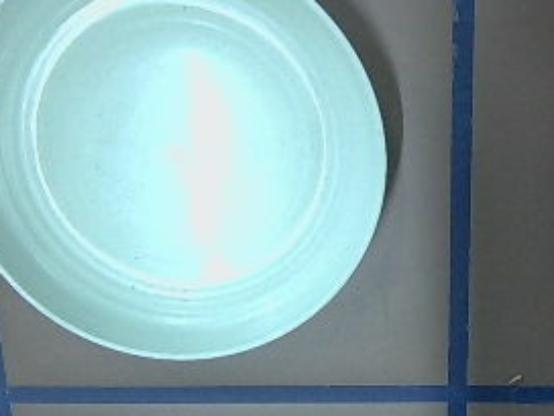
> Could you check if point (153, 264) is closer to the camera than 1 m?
yes
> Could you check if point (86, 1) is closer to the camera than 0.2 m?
no
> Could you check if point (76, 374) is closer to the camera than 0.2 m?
no
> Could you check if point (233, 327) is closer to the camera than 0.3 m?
no
